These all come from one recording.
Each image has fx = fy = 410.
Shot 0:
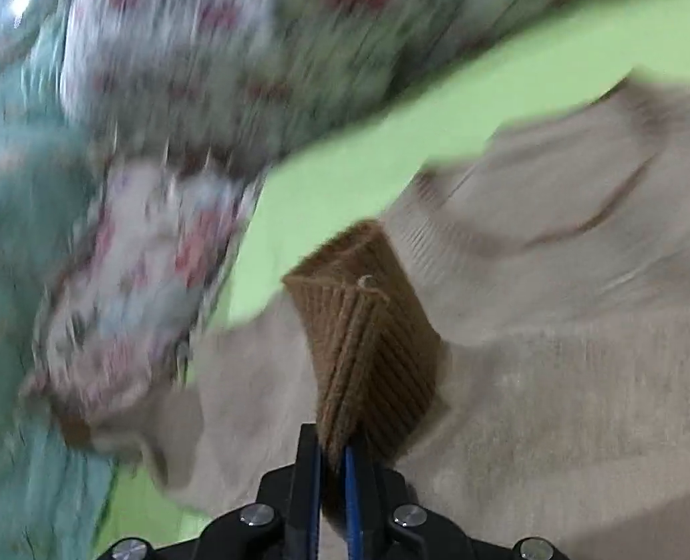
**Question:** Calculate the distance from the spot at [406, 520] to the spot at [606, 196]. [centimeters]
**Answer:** Around 15.8 cm

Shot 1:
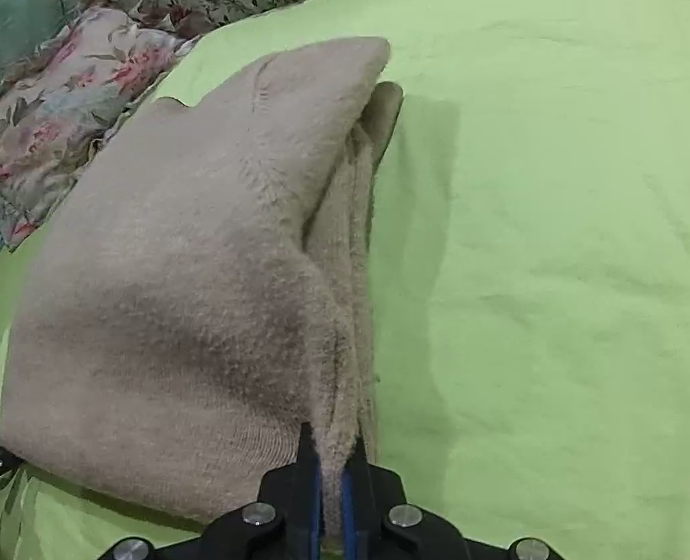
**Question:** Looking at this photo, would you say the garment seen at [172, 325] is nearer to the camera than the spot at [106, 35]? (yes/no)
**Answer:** Yes

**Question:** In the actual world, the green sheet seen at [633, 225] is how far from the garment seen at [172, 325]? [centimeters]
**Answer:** Around 17.8 cm

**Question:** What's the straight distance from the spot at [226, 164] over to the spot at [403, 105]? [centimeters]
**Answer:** Around 13.9 cm

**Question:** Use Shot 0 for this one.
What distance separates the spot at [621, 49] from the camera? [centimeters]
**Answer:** Around 17.1 cm

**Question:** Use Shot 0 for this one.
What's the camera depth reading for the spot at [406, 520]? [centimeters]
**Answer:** Around 7.5 cm

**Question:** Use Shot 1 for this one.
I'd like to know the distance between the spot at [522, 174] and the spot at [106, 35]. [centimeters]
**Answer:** Around 64.1 cm

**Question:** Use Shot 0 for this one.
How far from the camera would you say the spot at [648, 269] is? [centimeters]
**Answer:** Around 13.1 cm

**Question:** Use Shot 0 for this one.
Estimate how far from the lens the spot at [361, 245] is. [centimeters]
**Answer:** Around 13.6 cm

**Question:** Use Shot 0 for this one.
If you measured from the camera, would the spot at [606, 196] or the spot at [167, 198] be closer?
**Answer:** The spot at [606, 196]

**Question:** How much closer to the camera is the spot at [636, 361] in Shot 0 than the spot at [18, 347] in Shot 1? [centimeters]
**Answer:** 5.5 cm

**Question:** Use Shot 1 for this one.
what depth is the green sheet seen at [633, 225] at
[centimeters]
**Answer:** Around 13.5 cm

